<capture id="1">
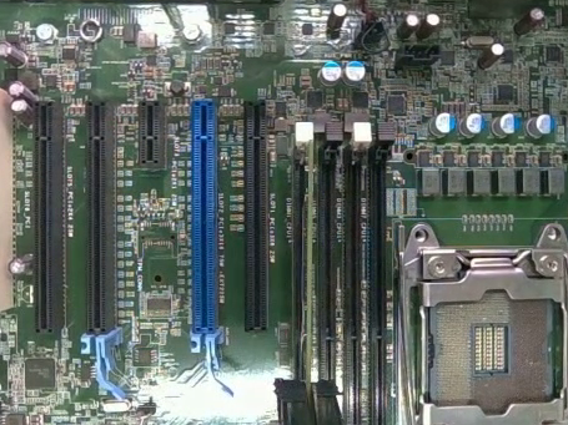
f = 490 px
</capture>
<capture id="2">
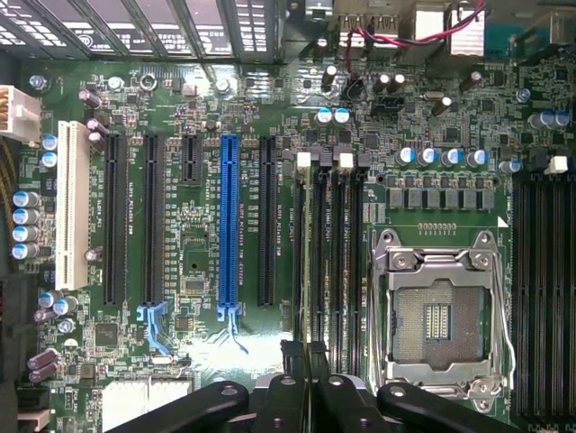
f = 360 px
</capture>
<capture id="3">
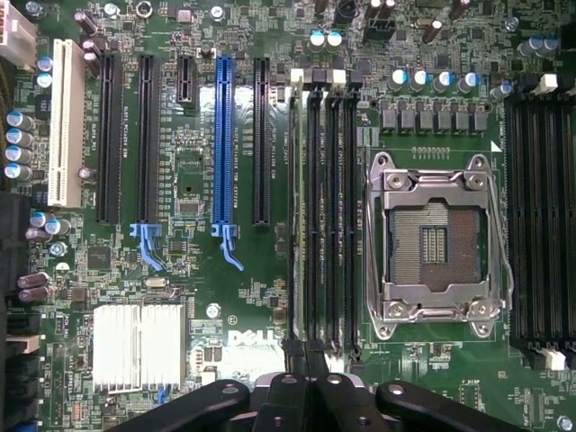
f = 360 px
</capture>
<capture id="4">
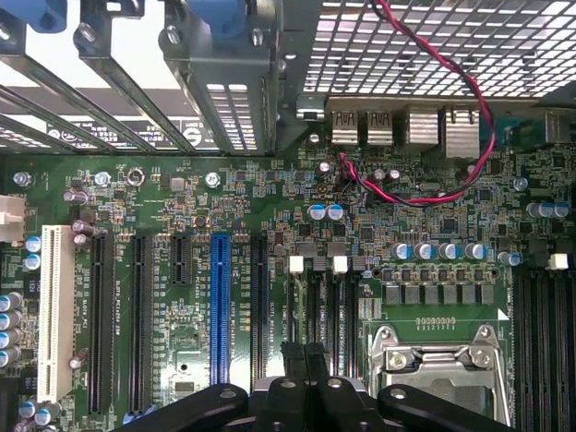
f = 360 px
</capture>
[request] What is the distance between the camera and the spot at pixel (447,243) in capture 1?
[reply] It's about 0.202 meters away.
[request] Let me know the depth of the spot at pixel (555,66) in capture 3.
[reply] I'd say 0.207 meters.
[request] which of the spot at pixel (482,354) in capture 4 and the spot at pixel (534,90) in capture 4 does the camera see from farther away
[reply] The spot at pixel (482,354) in capture 4 is further.
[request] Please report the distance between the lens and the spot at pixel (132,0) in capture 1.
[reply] That's 0.198 meters.
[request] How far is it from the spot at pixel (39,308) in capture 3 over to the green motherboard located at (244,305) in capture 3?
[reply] Roughly 0.109 meters.
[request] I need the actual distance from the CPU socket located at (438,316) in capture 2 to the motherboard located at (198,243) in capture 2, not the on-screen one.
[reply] About 0.139 meters apart.
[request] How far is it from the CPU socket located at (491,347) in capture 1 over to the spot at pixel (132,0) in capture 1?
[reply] Around 0.203 meters, point to point.
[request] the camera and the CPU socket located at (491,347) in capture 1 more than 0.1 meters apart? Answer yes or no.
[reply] Yes
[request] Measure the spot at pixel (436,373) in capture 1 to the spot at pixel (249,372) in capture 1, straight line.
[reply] 0.076 meters or so.
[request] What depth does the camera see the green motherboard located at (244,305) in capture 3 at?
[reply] Roughly 0.191 meters from the viewpoint.
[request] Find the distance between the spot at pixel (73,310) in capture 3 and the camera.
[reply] It's about 0.187 meters away.
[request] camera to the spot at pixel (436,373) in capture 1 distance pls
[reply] Estimated at 0.199 meters.
